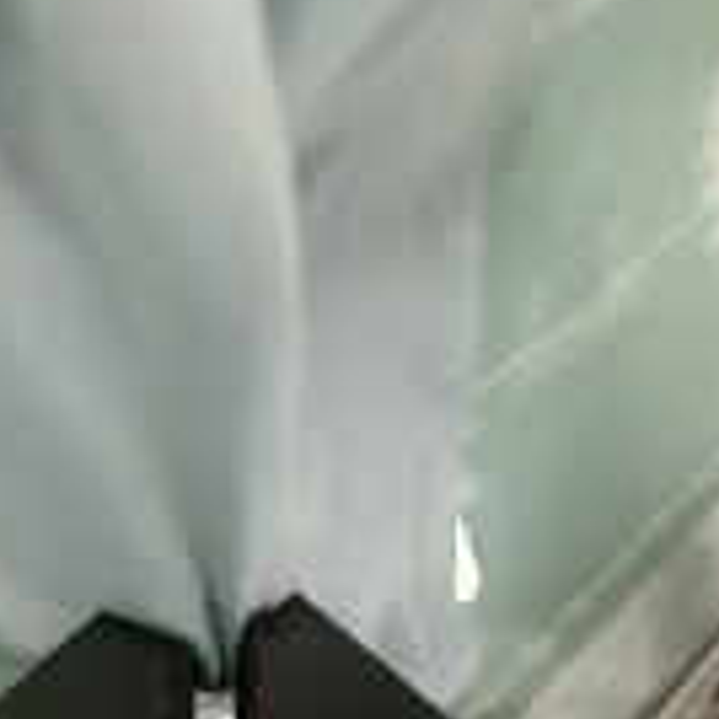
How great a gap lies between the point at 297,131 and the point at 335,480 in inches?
4.98

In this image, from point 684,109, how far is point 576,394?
0.535 feet

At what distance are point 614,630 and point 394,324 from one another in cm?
19.3

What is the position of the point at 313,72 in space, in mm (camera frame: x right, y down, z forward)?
(-17, -104, 470)

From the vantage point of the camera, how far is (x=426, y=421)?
50.7 centimetres

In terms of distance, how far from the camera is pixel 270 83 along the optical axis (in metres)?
0.455

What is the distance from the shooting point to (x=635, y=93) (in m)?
0.618

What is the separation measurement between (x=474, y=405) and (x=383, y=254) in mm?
77

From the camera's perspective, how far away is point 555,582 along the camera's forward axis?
0.561m

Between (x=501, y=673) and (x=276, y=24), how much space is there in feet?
0.891

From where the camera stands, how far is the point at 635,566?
0.603m

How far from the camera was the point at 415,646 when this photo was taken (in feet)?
1.621

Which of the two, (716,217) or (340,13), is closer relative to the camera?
(340,13)

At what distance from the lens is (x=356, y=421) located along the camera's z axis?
480 mm

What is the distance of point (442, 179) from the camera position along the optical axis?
51.9 centimetres

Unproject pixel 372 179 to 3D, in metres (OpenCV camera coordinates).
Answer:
(0.005, -0.068, 0.491)

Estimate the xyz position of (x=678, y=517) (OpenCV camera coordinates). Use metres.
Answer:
(0.152, 0.076, 0.631)

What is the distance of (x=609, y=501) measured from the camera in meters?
0.591

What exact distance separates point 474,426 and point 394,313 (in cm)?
6.3
